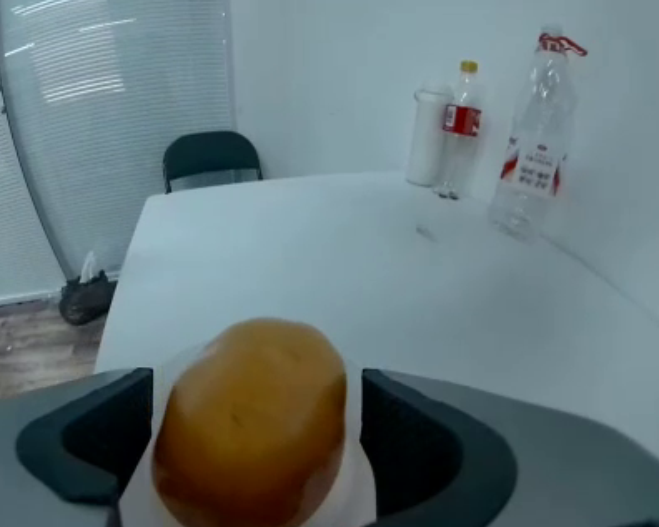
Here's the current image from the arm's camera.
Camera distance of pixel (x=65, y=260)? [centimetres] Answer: 91.4 centimetres
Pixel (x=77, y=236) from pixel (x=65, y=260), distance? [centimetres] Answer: 18.4 centimetres
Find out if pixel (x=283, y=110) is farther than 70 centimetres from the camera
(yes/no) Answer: Yes
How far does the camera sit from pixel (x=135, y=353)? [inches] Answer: 5.7 inches
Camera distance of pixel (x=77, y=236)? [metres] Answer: 0.905 metres
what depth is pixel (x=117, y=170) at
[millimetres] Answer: 885 millimetres
